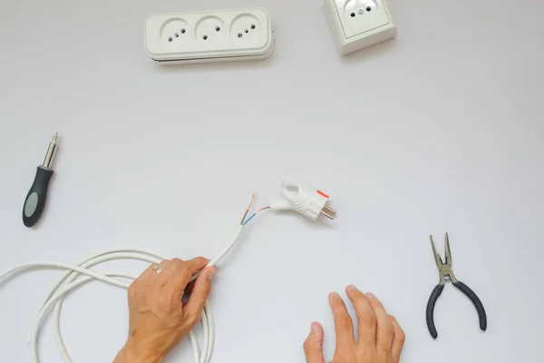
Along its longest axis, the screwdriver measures 5.0 inches.
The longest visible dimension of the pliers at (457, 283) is 5.2 inches.
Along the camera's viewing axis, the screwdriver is 37.6 inches out.
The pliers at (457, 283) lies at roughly 35.7 inches from the camera.
